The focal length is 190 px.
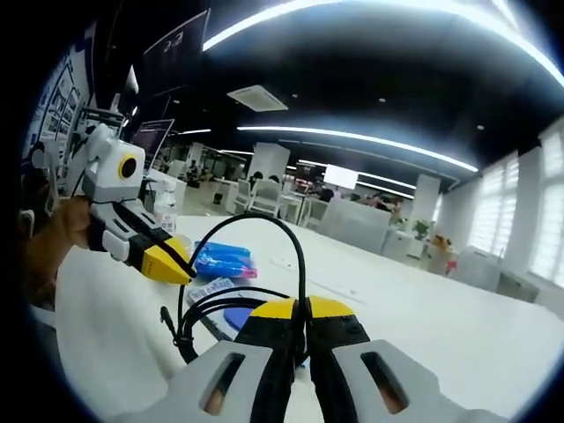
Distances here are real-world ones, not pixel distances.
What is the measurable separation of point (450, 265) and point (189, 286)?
287.8cm

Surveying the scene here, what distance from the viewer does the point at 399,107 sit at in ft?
7.429

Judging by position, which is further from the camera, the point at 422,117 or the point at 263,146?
the point at 263,146

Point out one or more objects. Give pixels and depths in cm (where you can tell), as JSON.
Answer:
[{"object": "tissue pack", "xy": [225, 260], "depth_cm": 35.3}, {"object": "cable", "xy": [255, 215]}, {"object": "water bottle", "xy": [164, 207]}]

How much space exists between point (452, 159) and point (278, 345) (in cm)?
447.0

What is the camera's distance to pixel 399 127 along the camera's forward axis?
2822 mm

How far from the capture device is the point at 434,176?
14.692 ft

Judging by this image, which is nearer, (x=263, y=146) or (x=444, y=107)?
(x=444, y=107)

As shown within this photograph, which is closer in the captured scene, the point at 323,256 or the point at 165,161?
the point at 323,256

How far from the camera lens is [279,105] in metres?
2.987

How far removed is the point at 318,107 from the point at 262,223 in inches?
117.60

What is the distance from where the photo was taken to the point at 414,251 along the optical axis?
344.4 centimetres

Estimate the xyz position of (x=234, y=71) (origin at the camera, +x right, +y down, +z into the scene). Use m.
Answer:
(-1.058, -2.318, 2.253)

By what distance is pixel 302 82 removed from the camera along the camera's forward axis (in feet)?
7.790

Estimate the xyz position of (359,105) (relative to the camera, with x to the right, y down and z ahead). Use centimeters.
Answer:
(99.2, -180.6, 261.1)

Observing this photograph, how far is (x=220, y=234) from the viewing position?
616 mm

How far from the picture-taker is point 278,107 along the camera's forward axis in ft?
10.100

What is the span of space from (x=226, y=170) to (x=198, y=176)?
0.882 metres
